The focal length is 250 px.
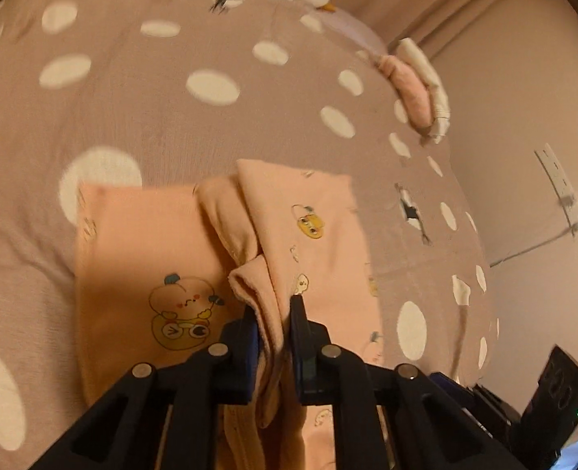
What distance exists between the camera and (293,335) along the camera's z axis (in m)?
0.091

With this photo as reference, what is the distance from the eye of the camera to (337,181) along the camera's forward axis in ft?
0.750

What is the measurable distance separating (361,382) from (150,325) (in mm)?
107

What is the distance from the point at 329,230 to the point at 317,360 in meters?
0.128

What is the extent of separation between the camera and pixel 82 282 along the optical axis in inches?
4.00

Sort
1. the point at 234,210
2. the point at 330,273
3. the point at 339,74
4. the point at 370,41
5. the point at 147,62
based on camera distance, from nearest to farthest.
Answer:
the point at 234,210 < the point at 330,273 < the point at 147,62 < the point at 339,74 < the point at 370,41

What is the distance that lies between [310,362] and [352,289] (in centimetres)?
11.5

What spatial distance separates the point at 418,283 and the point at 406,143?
0.376m

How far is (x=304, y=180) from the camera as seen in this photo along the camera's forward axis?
20.1 centimetres

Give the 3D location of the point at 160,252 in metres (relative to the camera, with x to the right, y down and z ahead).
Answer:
(-0.076, 0.010, 0.135)

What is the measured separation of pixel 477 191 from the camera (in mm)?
962

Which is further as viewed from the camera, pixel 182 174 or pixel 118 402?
pixel 182 174

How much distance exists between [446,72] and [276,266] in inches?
66.26

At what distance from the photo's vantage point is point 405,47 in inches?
18.76

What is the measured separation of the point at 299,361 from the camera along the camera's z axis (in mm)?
76

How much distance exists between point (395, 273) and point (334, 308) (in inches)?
5.46

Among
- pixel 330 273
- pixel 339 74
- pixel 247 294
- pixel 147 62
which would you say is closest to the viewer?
pixel 247 294

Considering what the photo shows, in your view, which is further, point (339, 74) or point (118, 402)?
point (339, 74)

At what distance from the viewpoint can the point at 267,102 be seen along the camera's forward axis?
0.953ft

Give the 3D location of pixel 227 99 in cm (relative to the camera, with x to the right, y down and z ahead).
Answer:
(-6.9, -15.7, 25.1)

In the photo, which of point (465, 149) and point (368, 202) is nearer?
point (368, 202)

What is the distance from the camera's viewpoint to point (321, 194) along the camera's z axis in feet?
0.678

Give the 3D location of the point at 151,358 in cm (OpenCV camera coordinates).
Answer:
(-7.0, 6.4, 10.4)
